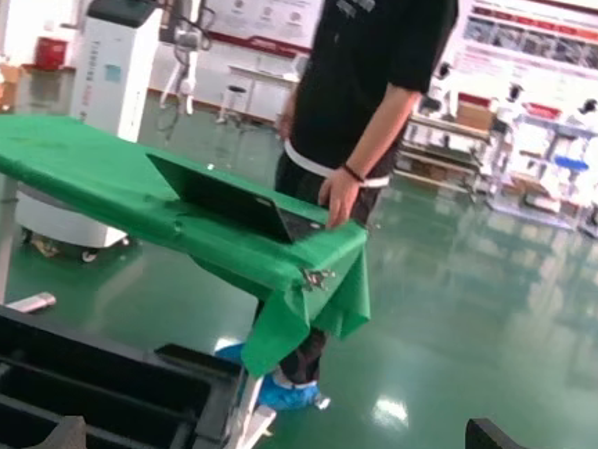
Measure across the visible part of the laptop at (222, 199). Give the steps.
True size ≈ 38.0 cm
Opposite edges: (160, 174), (312, 235)
Apparent size = √((312 - 160)² + (235 - 174)²) = 164 px
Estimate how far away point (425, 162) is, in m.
6.463
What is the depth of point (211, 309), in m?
2.338
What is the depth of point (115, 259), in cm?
259.7
